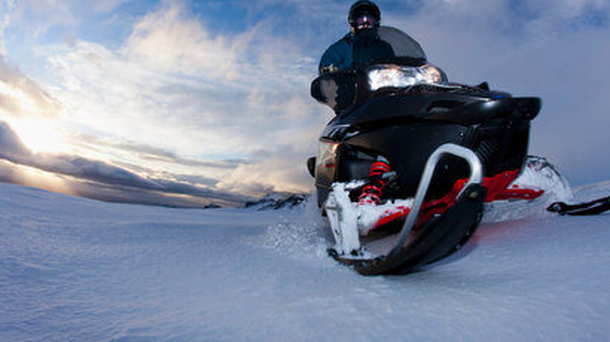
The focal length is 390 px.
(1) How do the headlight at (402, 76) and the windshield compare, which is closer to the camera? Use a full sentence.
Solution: Of the two, the headlight at (402, 76) and the windshield, the one nearest the camera is the headlight.
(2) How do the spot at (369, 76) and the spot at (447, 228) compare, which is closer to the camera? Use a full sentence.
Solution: Of the two, the spot at (369, 76) and the spot at (447, 228), the one nearest the camera is the spot at (447, 228).
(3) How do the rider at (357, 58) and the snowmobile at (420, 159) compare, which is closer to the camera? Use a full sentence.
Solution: Of the two, the rider at (357, 58) and the snowmobile at (420, 159), the one nearest the camera is the snowmobile.
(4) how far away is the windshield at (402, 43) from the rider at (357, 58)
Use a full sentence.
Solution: The estimated distance from the windshield at (402, 43) to the rider at (357, 58) is 0.25 m.
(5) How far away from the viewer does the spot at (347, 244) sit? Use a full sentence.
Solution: The distance from the camera to the spot at (347, 244) is 1.36 m.
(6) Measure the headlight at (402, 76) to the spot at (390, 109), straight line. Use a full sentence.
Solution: The real-world distance between the headlight at (402, 76) and the spot at (390, 109) is approximately 0.27 m.
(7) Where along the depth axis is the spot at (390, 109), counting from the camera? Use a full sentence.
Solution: Relative to the camera, the spot at (390, 109) sits at a depth of 1.48 m.
